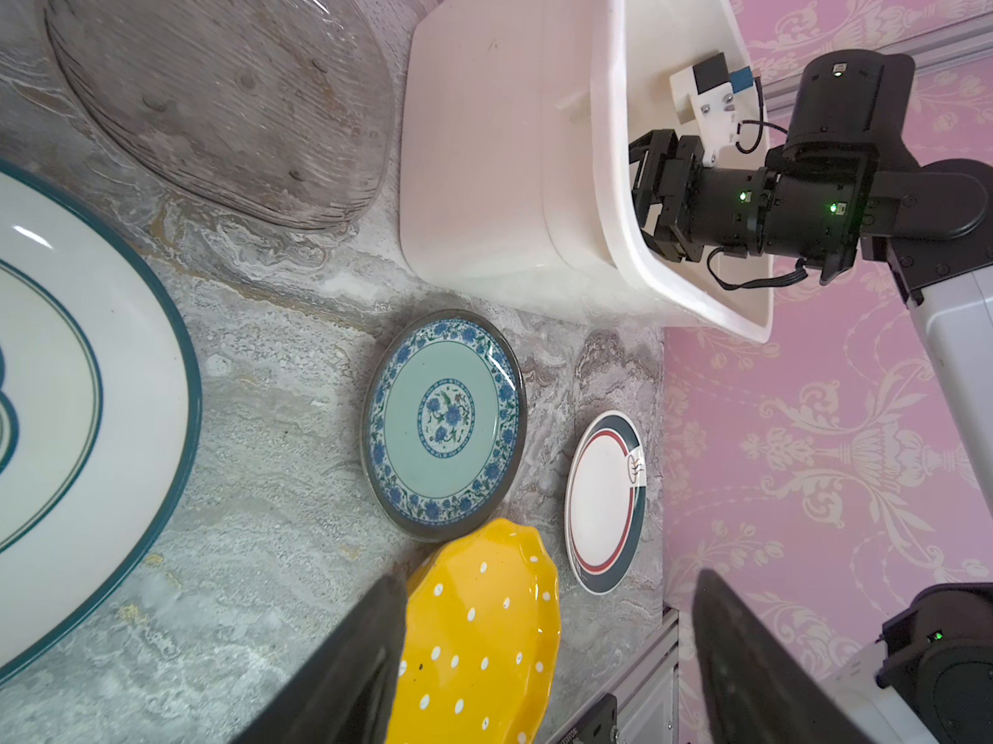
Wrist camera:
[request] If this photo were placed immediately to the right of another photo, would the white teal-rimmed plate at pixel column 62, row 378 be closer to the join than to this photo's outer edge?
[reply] yes
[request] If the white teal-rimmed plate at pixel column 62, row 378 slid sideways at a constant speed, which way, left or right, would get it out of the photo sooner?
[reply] left
